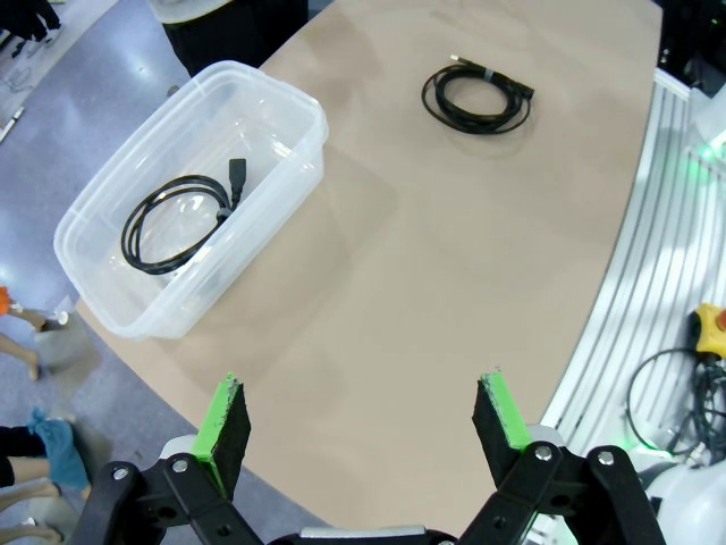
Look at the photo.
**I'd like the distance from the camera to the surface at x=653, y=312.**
Around 57.2 centimetres.

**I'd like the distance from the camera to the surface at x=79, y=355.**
Around 142.6 centimetres.

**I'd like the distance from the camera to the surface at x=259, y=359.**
Around 45.4 centimetres.

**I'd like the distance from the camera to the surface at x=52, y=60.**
Around 217.7 centimetres.

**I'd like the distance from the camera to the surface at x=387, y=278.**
Around 47.2 centimetres.

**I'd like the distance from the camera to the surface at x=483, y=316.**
Around 45.0 centimetres.

